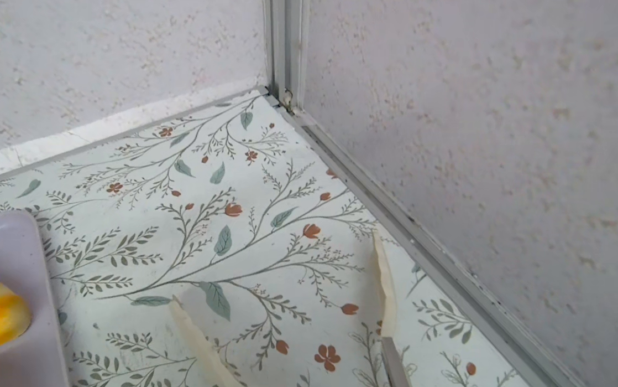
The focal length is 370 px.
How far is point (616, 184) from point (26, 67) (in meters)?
0.50

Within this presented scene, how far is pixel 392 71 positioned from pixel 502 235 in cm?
16.5

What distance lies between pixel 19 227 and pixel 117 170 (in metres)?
0.11

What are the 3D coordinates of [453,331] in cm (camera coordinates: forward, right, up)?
(26.7, 9.7, -9.0)

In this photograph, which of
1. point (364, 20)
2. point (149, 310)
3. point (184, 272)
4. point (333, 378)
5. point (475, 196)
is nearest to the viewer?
point (333, 378)

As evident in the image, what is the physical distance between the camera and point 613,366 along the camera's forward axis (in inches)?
10.87

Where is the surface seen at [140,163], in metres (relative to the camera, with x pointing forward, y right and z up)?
(0.378, -0.181, 0.030)

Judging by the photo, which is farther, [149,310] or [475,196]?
[475,196]

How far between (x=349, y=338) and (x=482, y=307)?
139 millimetres

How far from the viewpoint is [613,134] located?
0.24 m

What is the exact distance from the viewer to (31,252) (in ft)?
0.94

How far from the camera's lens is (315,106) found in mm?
507

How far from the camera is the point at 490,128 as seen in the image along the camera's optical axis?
1.007 feet

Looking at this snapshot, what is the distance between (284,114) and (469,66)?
0.22 metres

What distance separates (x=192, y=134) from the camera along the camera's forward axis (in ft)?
1.36

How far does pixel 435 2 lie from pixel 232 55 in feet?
0.85

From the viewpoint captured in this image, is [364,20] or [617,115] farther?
[364,20]

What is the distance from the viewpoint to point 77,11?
1.198ft

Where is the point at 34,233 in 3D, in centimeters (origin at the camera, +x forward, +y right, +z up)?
(30.1, -25.1, -3.3)

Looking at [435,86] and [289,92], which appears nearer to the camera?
[435,86]

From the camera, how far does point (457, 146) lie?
13.29 inches

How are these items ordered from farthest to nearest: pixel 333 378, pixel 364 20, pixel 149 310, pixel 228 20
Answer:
pixel 228 20, pixel 364 20, pixel 149 310, pixel 333 378

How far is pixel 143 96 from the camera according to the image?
0.45 m
